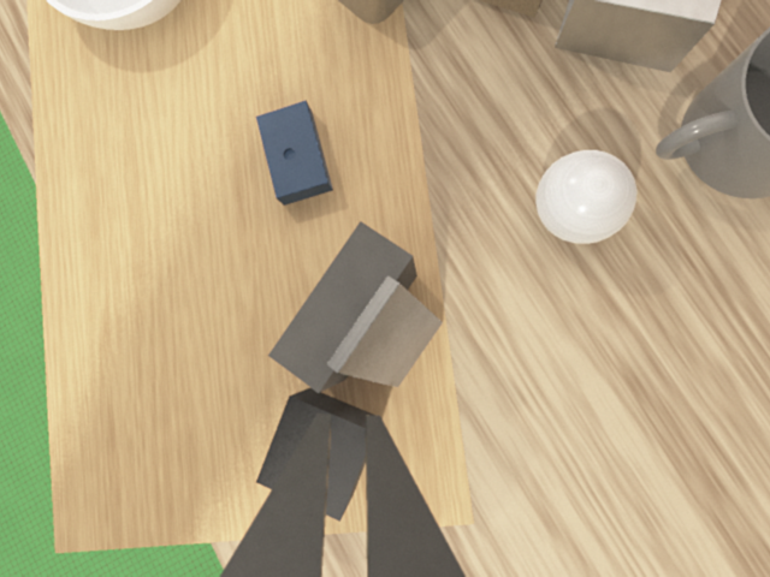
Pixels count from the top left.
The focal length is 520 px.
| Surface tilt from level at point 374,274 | 0 deg |
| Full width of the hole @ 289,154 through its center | 0.3 inches |
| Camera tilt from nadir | 7 deg |
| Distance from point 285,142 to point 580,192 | 7.7 inches |
